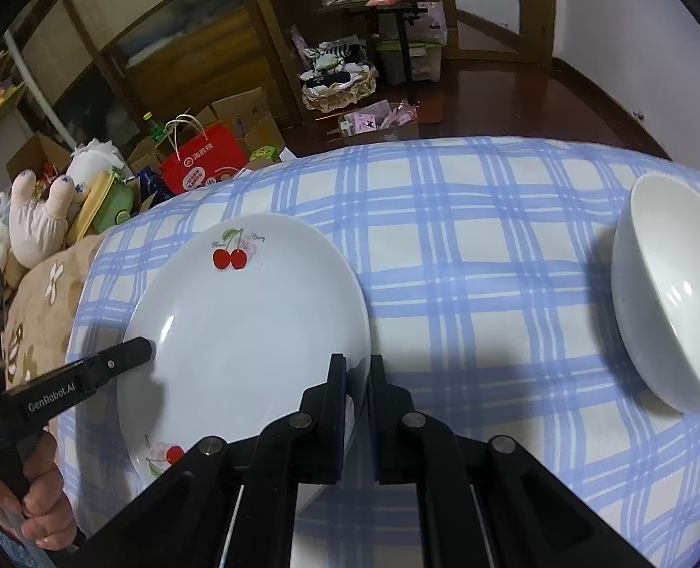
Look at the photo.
Say the depth of the point at (184, 369). Tell me briefly.
Estimated at 169 mm.
Say the depth of the point at (585, 294). Tell me briefly.
Estimated at 124 mm.
Say the depth of the point at (176, 308). Tell me briefly.
Estimated at 188 mm.
Say the depth of the point at (540, 335). Tell me briefly.
Estimated at 121 mm.
Say the depth of the point at (179, 318). Tell me briefly.
Estimated at 186 mm.
Say the depth of the point at (372, 139). Tell me briefly.
Estimated at 805 mm.
Tell me the distance from the viewpoint to the point at (290, 273). Tell me briefly.
About 172 mm.
distance the point at (290, 273) and the point at (179, 318)
Tell me briefly.
Just about 95 mm.
